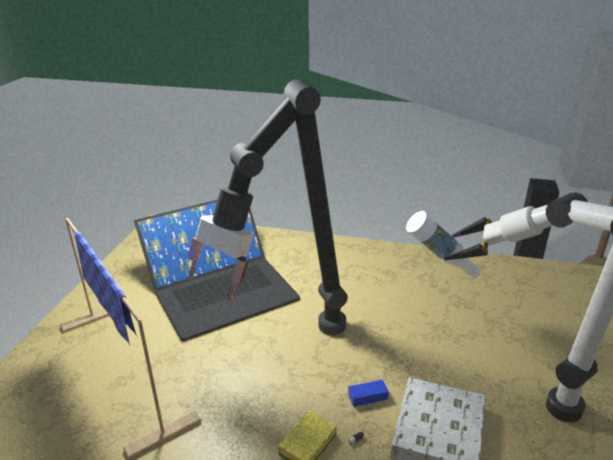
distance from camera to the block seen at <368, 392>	1.21 metres
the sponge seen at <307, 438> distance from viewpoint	1.11 metres
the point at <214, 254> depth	1.65 metres
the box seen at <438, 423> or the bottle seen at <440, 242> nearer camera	the box
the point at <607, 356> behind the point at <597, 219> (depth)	0.34 metres
